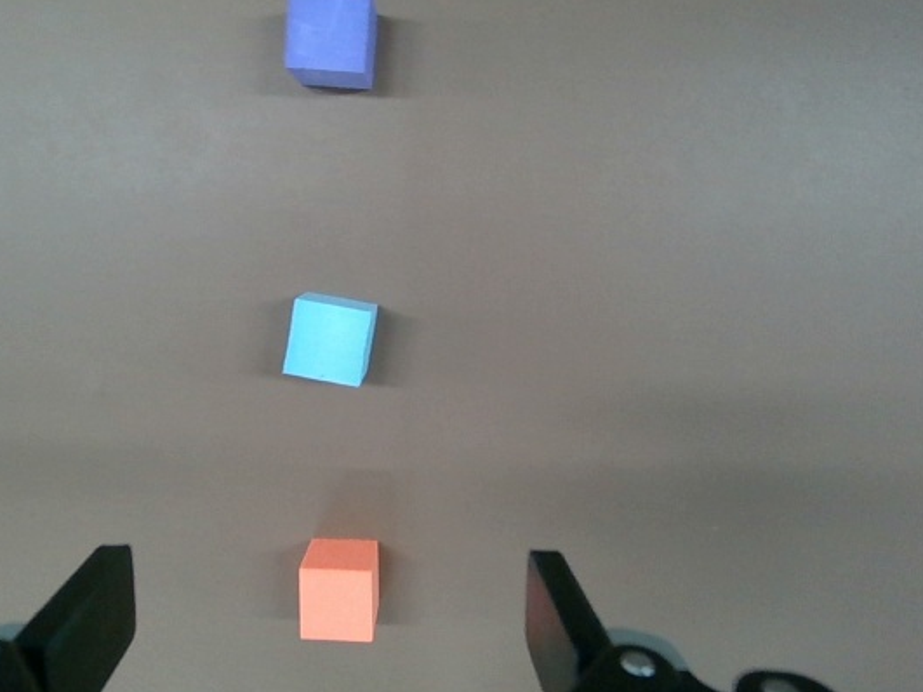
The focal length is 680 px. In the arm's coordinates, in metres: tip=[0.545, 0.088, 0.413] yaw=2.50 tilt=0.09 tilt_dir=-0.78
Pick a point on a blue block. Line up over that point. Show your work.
Blue block: pixel (332, 18)
Spot straight below the gripper: (405, 340)
Gap right in the picture ≈ -0.048 m
Gap up in the picture ≈ 0.243 m
Picture right, in the arm's axes = (cos(yaw), sin(yaw)) = (cos(2.50), sin(2.50)) = (-0.801, 0.598)
Picture up, in the arm's axes = (-sin(yaw), cos(yaw)) = (-0.598, -0.801)
Move = gap right × picture right + gap up × picture up = -0.048 × (-0.801, 0.598) + 0.243 × (-0.598, -0.801) = (-0.107, -0.223) m
New position = tip + move = (0.545, 0.088) + (-0.107, -0.223) = (0.438, -0.135) m
Length of the move = √((-0.107)² + (-0.223)²) = 0.247 m
Lined up before moving (within 0.02 m)? 0.247 ≥ 0.02, so no
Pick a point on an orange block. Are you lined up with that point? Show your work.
Orange block: pixel (339, 565)
Spot straight below the gripper: (405, 340)
Gap right in the picture ≈ -0.053 m
Gap up in the picture ≈ -0.184 m
Picture right, in the arm's axes = (cos(yaw), sin(yaw)) = (cos(2.50), sin(2.50)) = (-0.801, 0.598)
Picture up, in the arm's axes = (-sin(yaw), cos(yaw)) = (-0.598, -0.801)
Move = gap right × picture right + gap up × picture up = -0.053 × (-0.801, 0.598) + (-0.184) × (-0.598, -0.801) = (0.152, 0.116) m
New position = tip + move = (0.545, 0.088) + (0.152, 0.116) = (0.697, 0.204) m
Length of the move = √(0.152² + 0.116²) = 0.191 m
Lined up (within 0.02 m)? 0.191 ≥ 0.02, so no
